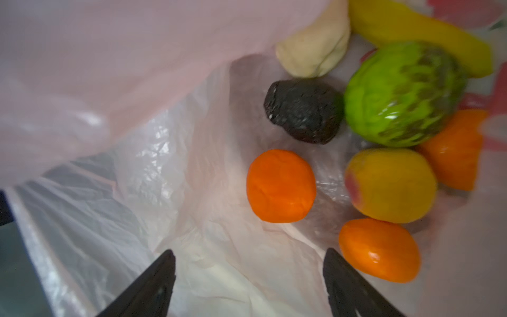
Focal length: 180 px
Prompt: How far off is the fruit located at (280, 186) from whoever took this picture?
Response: 6.5 inches.

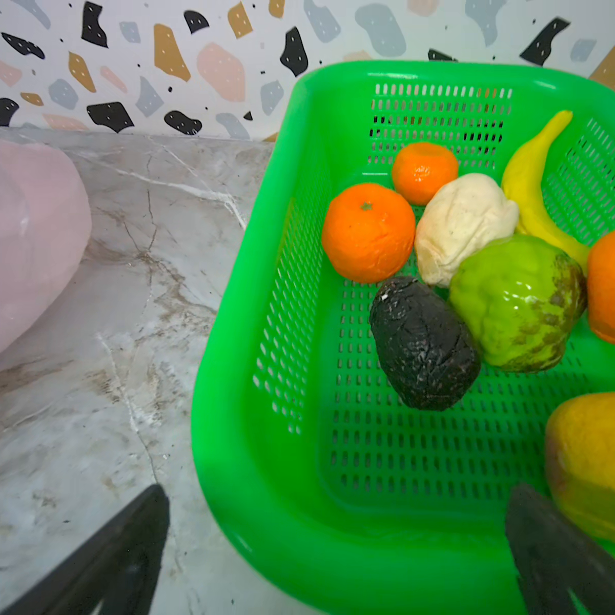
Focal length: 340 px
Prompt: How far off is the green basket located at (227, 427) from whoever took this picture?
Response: 4.6 inches.

